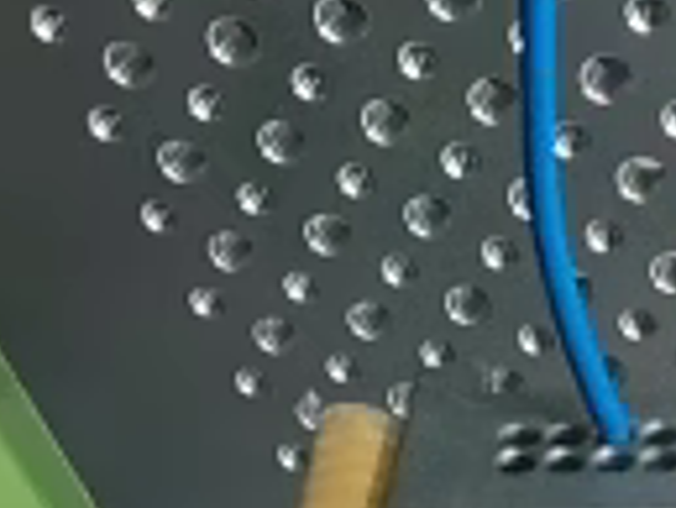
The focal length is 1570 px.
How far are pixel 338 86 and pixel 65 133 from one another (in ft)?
0.17

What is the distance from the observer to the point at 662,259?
0.892ft

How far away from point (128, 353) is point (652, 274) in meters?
0.11

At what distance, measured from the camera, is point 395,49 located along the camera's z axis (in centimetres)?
26.1

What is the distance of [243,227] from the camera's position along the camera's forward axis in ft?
0.96

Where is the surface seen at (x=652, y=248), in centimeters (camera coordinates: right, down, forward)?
(5.4, -0.1, 26.9)

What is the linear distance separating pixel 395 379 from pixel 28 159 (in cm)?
7.7

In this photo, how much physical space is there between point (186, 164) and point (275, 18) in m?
0.04

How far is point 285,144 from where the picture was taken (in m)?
0.28

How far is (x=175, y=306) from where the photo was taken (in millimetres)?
309

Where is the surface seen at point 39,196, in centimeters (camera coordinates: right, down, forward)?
(-5.3, -1.1, 30.3)

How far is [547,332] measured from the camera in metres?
0.29

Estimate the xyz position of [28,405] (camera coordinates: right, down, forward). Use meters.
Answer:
(-0.061, 0.031, 0.338)

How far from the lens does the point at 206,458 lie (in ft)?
1.09

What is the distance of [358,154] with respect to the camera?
10.84 inches

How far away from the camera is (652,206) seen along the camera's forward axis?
264 millimetres
